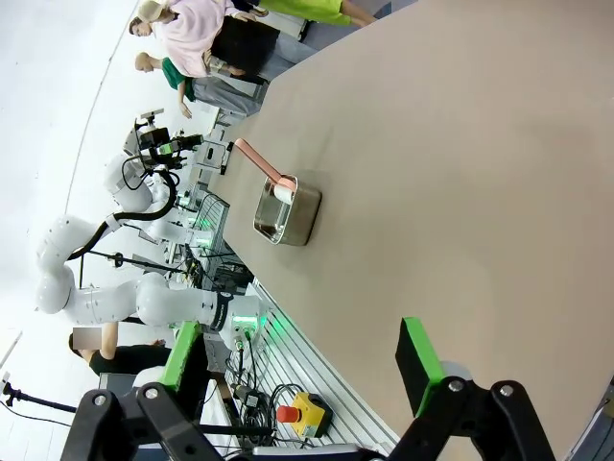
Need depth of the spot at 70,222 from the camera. 0.76 m
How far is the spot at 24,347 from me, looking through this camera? 2.58 m
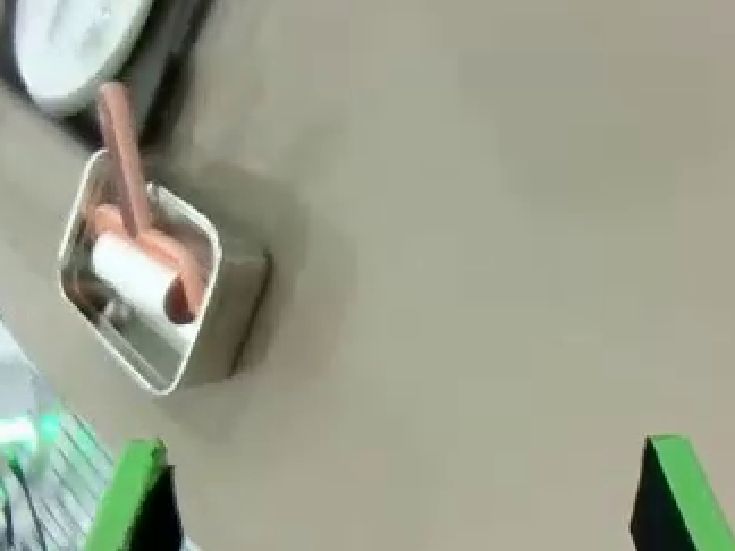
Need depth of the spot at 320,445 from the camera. 0.52 m
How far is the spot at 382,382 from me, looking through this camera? 0.50 m
